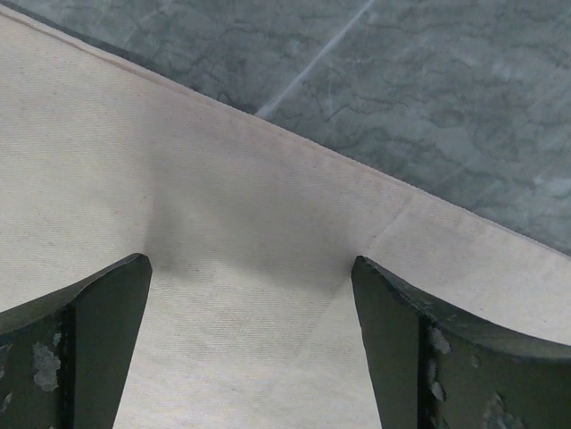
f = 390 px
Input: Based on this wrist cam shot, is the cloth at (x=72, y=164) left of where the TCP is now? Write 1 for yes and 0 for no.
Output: 1
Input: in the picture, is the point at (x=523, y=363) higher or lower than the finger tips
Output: Lower.
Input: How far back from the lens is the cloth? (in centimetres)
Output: Roughly 14.2 cm.
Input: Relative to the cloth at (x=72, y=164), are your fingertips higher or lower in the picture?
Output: Lower.
